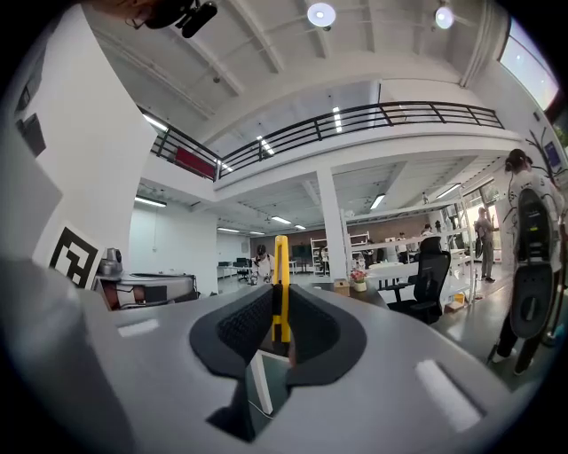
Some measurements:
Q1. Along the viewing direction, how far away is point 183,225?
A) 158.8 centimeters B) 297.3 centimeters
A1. B) 297.3 centimeters

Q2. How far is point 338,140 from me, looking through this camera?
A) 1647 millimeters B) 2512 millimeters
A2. A) 1647 millimeters

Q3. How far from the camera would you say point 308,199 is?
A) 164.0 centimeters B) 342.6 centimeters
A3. B) 342.6 centimeters

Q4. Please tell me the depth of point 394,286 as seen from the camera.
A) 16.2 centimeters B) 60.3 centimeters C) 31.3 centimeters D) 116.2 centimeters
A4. D) 116.2 centimeters

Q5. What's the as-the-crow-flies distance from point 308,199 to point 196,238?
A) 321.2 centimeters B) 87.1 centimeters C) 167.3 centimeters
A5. A) 321.2 centimeters

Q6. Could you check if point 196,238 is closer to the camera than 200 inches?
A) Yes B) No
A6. A) Yes

